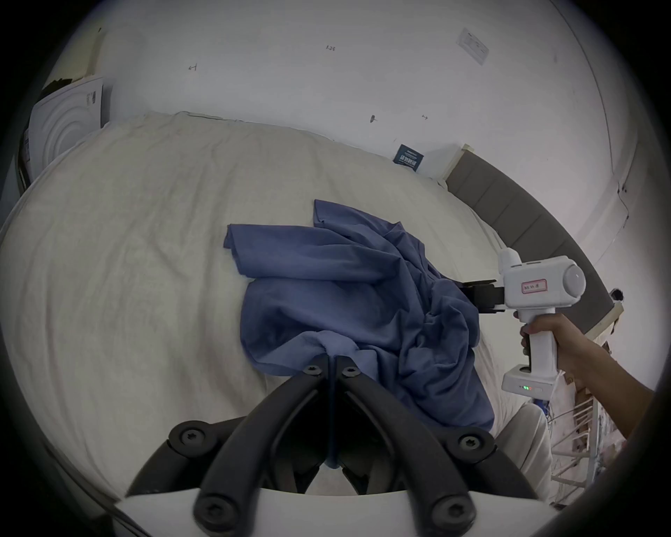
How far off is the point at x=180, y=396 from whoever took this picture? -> 4.0 in
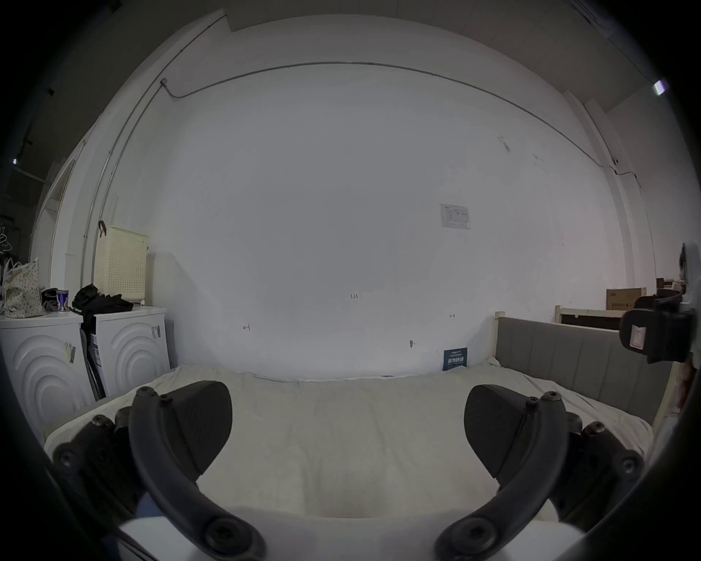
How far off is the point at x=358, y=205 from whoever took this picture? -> 47.6 in
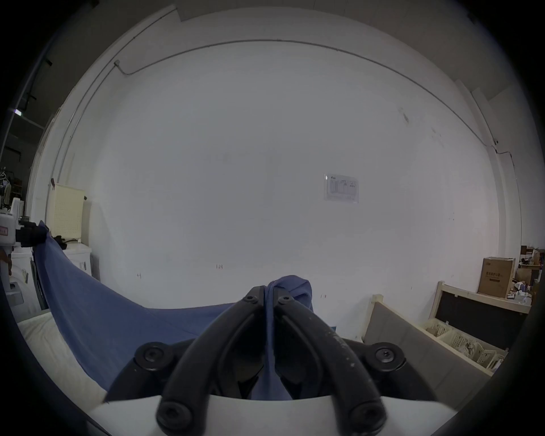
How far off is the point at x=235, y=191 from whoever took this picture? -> 35.5 in
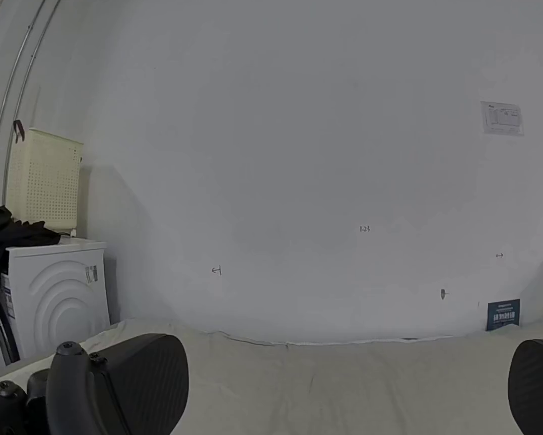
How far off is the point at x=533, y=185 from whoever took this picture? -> 36.1 in
